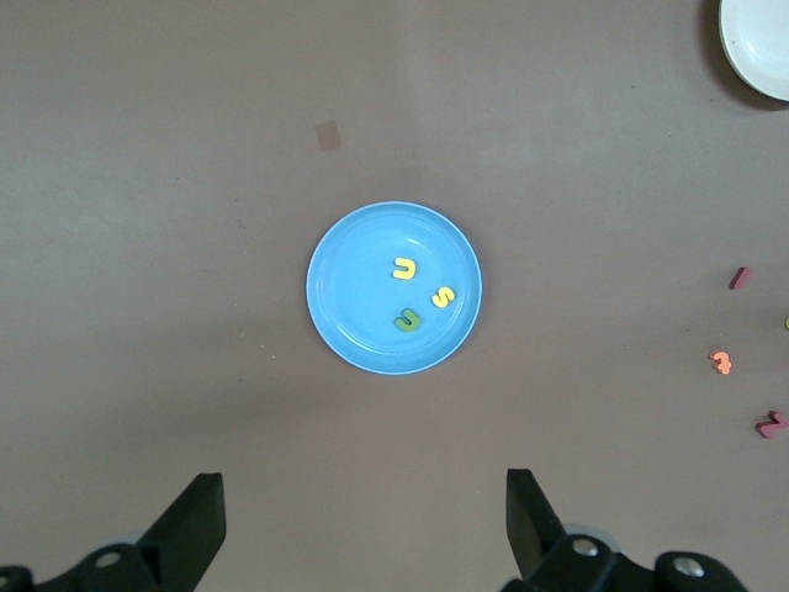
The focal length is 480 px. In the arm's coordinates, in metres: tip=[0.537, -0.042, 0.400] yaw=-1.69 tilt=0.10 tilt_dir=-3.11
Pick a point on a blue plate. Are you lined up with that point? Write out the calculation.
Blue plate: at (358, 301)
Where the gripper would land: (384, 291)
Offset right in the picture: about -0.031 m
Offset up in the picture: about -0.012 m
Picture right, in the arm's axes = (cos(yaw), sin(yaw)) = (cos(-1.69), sin(-1.69)) = (-0.119, -0.993)
Picture up, in the arm's axes = (-sin(yaw), cos(yaw)) = (0.993, -0.119)
Move = offset right * picture right + offset up * picture up = -0.031 * (-0.119, -0.993) + (-0.012) * (0.993, -0.119) = (-0.008, 0.032) m
New position = tip + move = (0.537, -0.042) + (-0.008, 0.032) = (0.529, -0.010) m
Distance to move = sqrt((-0.008)^2 + 0.032^2) = 0.033 m
Lined up (within 0.02 m)? 0.033 >= 0.02, so no
